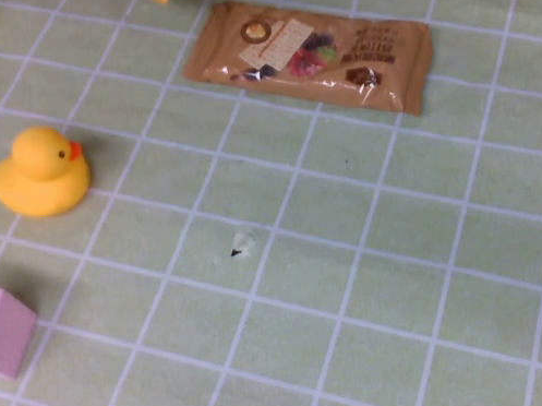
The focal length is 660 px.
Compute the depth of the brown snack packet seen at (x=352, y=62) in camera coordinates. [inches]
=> The brown snack packet seen at (x=352, y=62) sits about 15.0 in away.
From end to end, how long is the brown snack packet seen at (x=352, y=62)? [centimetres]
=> I'd put the brown snack packet seen at (x=352, y=62) at 14.1 cm.
